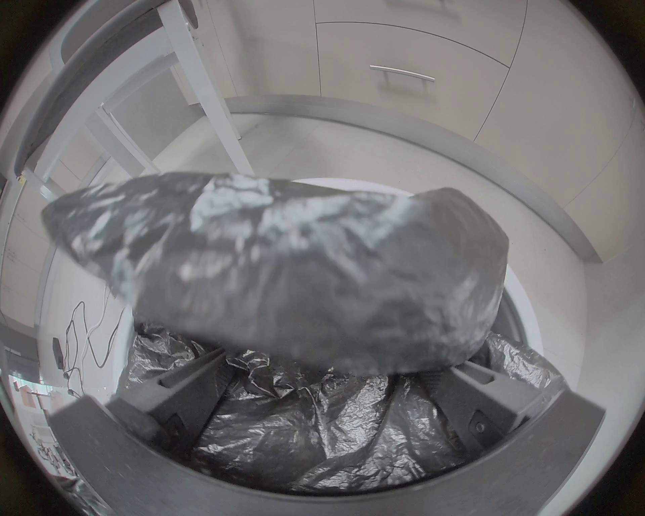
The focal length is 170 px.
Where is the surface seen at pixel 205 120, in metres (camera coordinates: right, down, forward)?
(-0.623, -0.735, 0.662)

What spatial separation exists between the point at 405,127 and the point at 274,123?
1.550 ft

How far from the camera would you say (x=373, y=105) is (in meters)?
0.384

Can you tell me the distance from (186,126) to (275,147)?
2.356ft

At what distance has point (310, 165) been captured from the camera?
0.435m

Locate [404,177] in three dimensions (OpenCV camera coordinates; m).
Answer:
(0.215, -0.209, 0.402)

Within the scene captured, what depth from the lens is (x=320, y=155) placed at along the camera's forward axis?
1.476ft

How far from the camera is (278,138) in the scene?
1.654 ft

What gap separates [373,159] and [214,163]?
511 mm

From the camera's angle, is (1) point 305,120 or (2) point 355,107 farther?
(1) point 305,120

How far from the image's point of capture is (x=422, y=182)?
393mm

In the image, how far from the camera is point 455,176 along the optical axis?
40.2 centimetres

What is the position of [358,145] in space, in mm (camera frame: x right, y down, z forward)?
(108, -336, 461)

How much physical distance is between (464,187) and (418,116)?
0.231 m

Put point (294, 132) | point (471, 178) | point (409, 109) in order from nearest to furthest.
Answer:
1. point (409, 109)
2. point (471, 178)
3. point (294, 132)

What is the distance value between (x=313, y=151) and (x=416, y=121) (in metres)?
0.309

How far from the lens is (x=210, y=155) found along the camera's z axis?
50.6 cm

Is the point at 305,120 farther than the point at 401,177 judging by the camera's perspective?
Yes

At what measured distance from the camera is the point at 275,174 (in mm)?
432

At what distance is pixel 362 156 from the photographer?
441 millimetres

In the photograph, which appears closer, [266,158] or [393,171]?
[393,171]

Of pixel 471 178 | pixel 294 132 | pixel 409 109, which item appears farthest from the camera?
pixel 294 132

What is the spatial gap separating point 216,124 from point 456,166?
2.062ft
